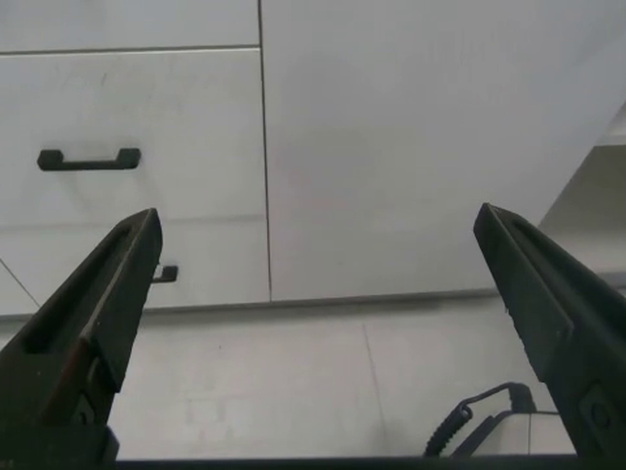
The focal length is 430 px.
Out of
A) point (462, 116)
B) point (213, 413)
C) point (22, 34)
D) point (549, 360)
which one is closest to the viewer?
point (549, 360)

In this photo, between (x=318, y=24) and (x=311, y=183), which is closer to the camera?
(x=318, y=24)

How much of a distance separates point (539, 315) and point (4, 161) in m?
0.52

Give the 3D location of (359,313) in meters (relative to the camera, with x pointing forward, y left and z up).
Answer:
(0.816, -0.087, -0.150)

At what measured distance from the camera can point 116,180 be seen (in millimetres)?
472

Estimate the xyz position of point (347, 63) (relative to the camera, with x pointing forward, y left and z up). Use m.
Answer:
(0.399, -0.032, 0.160)

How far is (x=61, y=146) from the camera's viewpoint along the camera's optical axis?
1.414ft

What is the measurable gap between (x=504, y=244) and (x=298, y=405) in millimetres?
659

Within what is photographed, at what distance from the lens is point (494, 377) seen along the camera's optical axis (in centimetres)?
75.6

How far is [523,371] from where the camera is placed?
2.524 feet

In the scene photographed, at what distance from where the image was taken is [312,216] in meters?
0.55

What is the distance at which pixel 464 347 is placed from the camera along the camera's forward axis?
78.9 cm

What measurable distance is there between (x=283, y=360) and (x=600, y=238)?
0.64 m

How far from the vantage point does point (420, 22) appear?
0.38 meters

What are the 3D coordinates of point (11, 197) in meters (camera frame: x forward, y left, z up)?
(0.474, 0.352, 0.044)

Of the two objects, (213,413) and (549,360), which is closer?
(549,360)

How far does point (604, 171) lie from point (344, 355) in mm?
686

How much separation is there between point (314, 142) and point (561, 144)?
29.1 cm

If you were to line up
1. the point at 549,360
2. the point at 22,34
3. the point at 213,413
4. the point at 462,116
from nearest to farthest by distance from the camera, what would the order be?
the point at 549,360 < the point at 22,34 < the point at 462,116 < the point at 213,413

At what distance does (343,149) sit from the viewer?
18.76 inches

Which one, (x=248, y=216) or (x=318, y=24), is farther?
(x=248, y=216)

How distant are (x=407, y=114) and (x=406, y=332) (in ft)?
1.54

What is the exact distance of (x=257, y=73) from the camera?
397 millimetres
